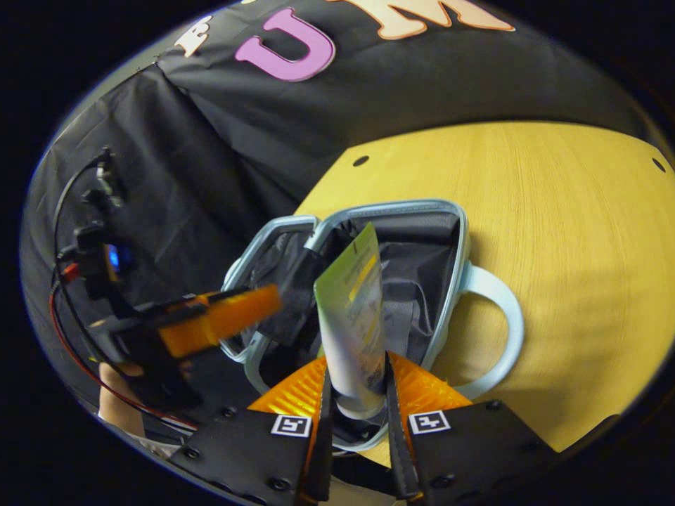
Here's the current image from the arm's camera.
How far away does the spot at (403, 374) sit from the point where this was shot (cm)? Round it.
10 centimetres
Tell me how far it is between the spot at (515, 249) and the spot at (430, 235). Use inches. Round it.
5 inches
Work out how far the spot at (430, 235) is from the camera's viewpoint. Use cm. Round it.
27 centimetres
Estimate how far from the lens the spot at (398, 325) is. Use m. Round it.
0.24 metres
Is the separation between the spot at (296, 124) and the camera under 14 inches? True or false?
false
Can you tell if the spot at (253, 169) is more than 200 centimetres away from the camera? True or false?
false
